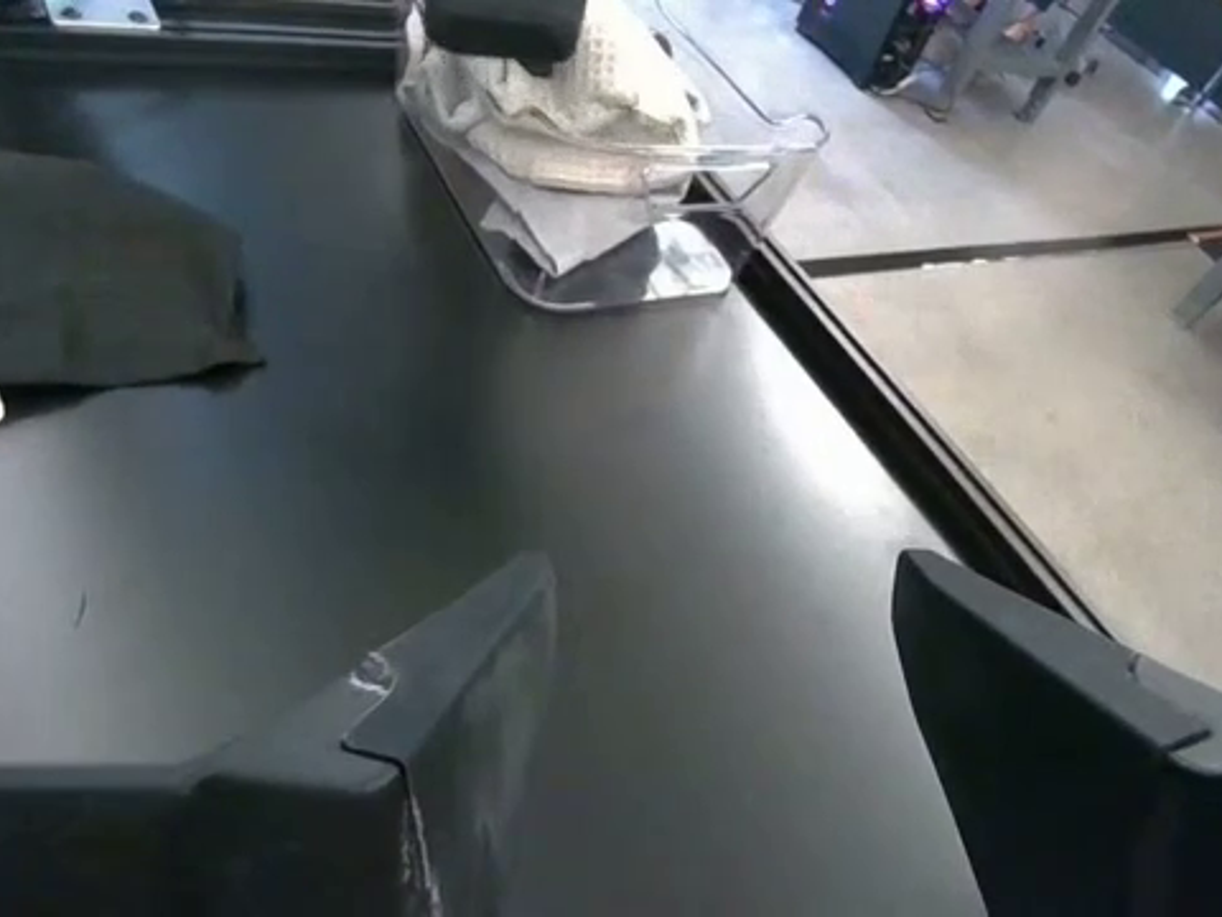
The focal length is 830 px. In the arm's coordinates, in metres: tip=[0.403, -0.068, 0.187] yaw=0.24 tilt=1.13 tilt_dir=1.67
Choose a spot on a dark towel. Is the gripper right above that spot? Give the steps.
Dark towel: pixel (44, 276)
Spot straight below the gripper: below the image
Offset right in the image ≈ -0.219 m
Offset up in the image ≈ 0.209 m
Image right, in the arm's axes = (cos(yaw), sin(yaw)) = (cos(0.24), sin(0.24)) = (0.971, 0.238)
Image up, in the arm's axes = (-sin(yaw), cos(yaw)) = (-0.238, 0.971)
Move = offset right * image right + offset up * image up = -0.219 * (0.971, 0.238) + 0.209 * (-0.238, 0.971) = (-0.262, 0.151) m
New position = tip + move = (0.403, -0.068) + (-0.262, 0.151) = (0.141, 0.083) m
Length of the move = sqrt((-0.262)^2 + 0.151^2) = 0.302 m
Lined up (within 0.02 m)? 0.302 >= 0.02, so no
